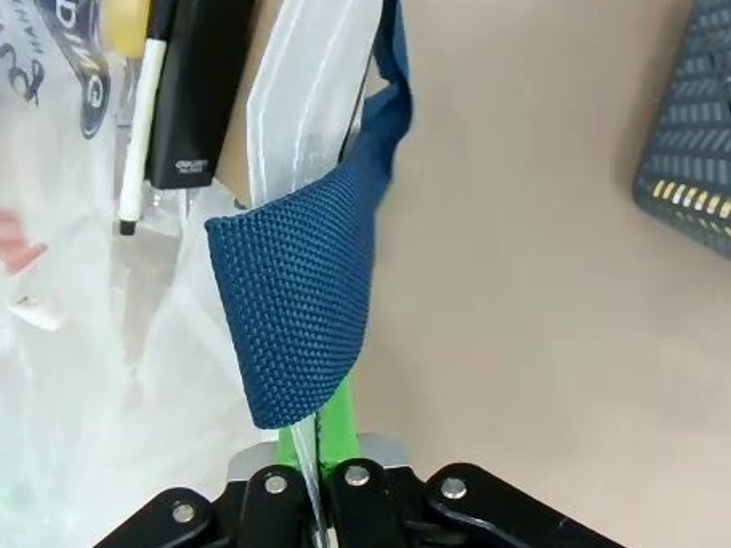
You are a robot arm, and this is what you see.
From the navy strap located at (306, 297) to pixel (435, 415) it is 308 millimeters.
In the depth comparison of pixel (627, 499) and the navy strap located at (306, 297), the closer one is the navy strap located at (306, 297).
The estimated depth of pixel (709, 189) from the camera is 253 millimeters.
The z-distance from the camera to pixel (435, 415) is 388 millimeters.
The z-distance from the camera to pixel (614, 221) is 361 millimeters.
